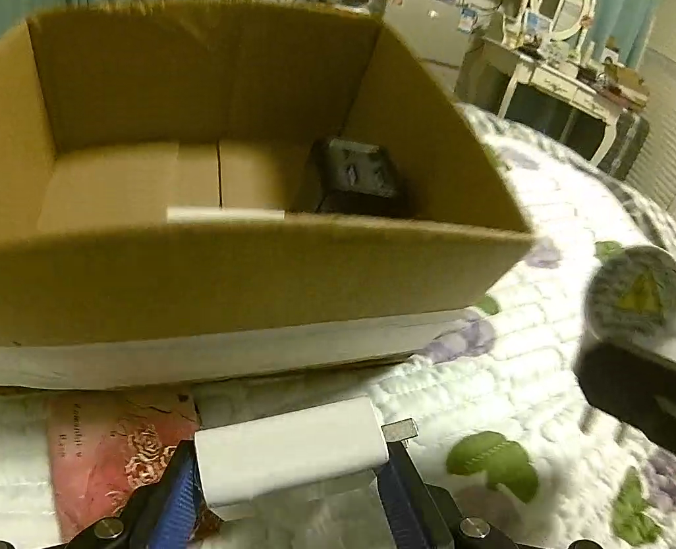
Is the camera more than 0.33 m away from point (259, 364)? Reply YES or NO.
=> NO
Please report the distance between the lens and point (87, 110). Answer in meters. Number only.
=> 0.213
Determine whether point (513, 135) is located at a distance greater than 0.9 m from the camera. Reply YES or NO.
=> NO
Point (234, 120) and point (348, 24): which of them is farther from the lens?
=> point (234, 120)
